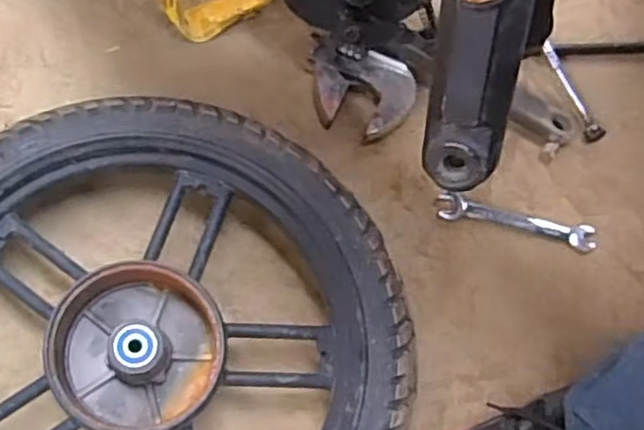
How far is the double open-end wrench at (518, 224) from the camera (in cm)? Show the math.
Edge pixels: (435, 204), (597, 243)
Physical size parallel to the image plane ≈ 14.1 cm
Size in the image = √((597 − 435)² + (243 − 204)²) = 167 px
Focal length ≈ 670 px
Depth = focal length × physical size ÷ size in the image = 670 × 14.1 ÷ 167 = 56.6 cm
